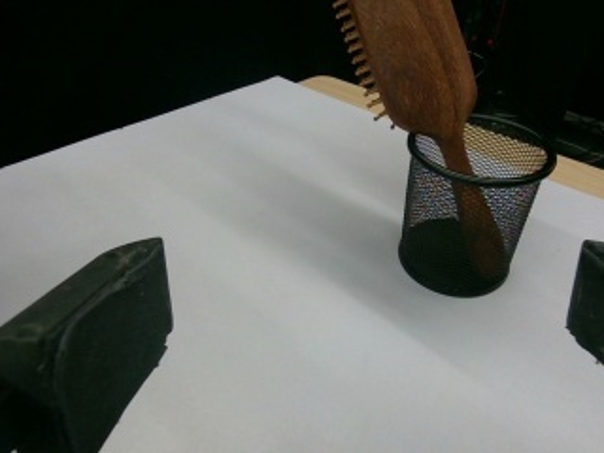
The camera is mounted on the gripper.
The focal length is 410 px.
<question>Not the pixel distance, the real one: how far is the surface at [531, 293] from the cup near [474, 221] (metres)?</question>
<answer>0.08 m</answer>
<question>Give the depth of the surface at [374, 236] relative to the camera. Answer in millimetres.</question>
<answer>332 mm</answer>
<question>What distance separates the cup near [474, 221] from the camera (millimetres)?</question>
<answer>237 mm</answer>
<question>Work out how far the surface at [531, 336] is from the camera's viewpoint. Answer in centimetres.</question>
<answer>25 cm</answer>
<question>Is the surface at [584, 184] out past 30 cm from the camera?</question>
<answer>yes</answer>
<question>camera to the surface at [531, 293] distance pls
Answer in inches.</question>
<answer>11 in</answer>
